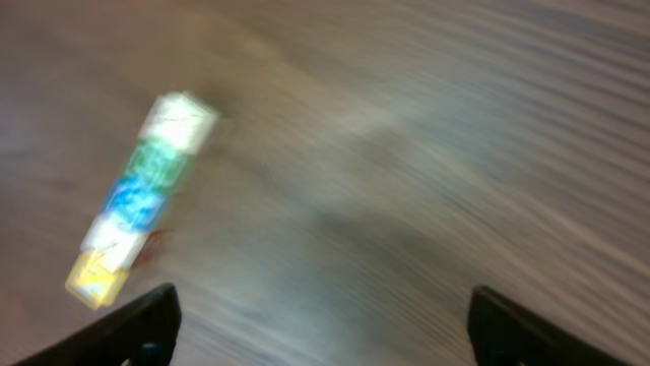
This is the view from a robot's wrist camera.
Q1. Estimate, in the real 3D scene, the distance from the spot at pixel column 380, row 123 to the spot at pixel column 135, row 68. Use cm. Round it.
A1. 18 centimeters

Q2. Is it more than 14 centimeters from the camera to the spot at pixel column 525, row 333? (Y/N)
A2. N

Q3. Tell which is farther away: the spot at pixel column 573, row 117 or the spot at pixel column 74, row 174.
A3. The spot at pixel column 74, row 174

